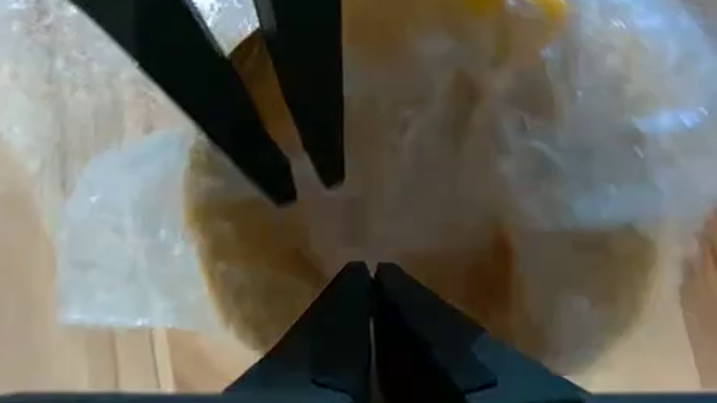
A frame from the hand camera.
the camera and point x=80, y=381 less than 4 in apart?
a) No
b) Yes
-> a
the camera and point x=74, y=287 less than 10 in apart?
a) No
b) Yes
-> b
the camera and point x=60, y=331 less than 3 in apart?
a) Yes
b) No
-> b
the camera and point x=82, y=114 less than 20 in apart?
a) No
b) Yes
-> b
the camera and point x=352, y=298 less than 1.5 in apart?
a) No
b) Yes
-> a
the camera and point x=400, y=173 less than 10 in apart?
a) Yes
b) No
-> a
